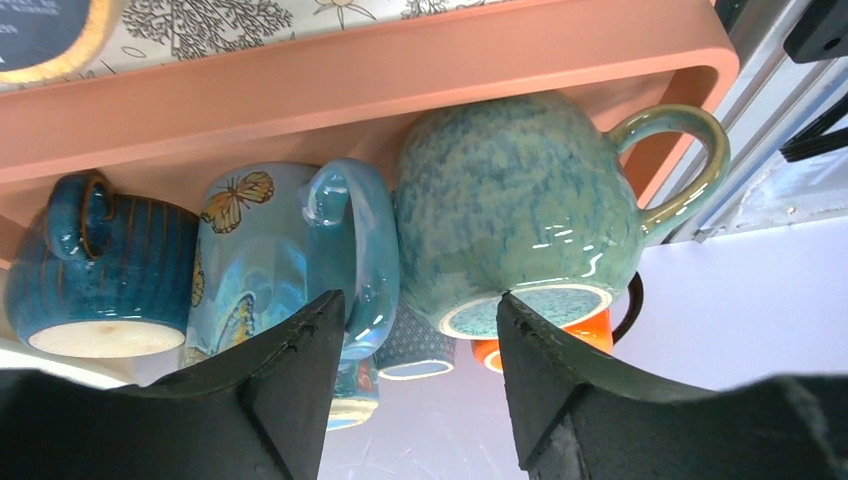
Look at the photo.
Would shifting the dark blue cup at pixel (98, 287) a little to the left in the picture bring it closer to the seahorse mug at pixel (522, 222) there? No
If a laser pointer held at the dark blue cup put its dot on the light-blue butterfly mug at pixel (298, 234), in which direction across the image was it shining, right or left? Right
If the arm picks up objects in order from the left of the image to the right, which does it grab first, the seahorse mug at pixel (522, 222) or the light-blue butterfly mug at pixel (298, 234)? The light-blue butterfly mug
